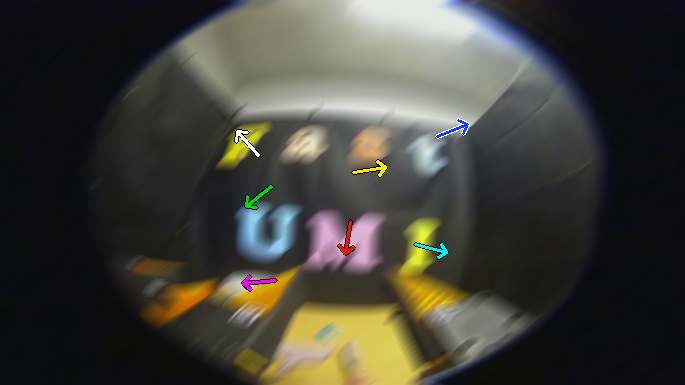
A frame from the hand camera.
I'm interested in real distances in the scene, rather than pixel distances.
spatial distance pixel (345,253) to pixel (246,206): 593 mm
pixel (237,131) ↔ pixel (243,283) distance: 1051 mm
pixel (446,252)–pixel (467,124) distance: 1622 mm
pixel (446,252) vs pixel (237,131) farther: pixel (237,131)
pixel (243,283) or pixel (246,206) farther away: pixel (246,206)
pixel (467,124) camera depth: 1394 mm
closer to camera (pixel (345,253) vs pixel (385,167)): pixel (345,253)
